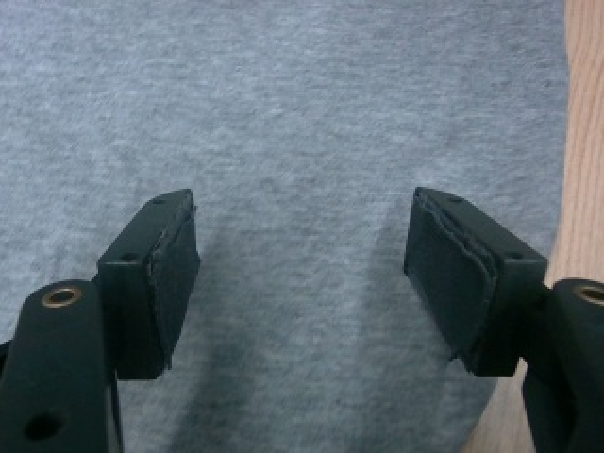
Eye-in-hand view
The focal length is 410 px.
grey cloth pixel:
column 251, row 114
the point at column 78, row 255 depth (from camera):
9.8 cm
the point at column 29, row 327 depth from viewpoint:
5.7 cm
